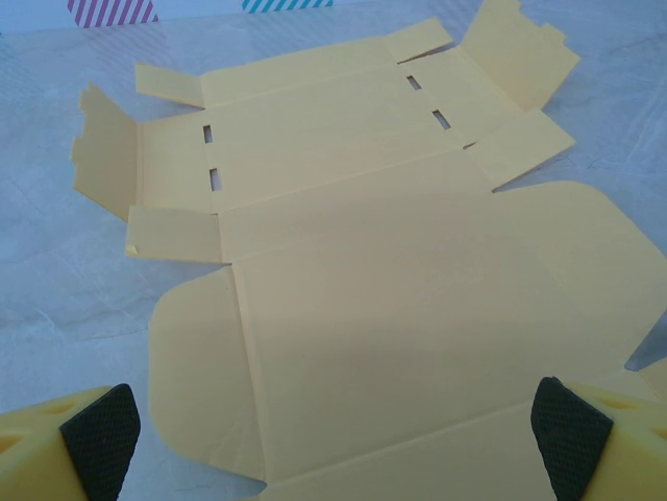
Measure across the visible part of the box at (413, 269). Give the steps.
Real span: about 23.3 cm
Edges: (152, 317), (637, 228)
Span in pixels = sqrt((637 - 152)^2 + (317 - 228)^2) = 493 px
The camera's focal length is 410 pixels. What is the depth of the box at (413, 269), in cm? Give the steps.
Depth = focal length * real span / span in pixels = 410 * 23.3 / 493 = 19.4 cm
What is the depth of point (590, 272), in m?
0.181
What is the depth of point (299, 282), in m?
0.195
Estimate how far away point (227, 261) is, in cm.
20.7
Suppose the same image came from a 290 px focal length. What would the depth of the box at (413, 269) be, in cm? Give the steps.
Depth = focal length * real span / span in pixels = 290 * 23.3 / 493 = 13.7 cm
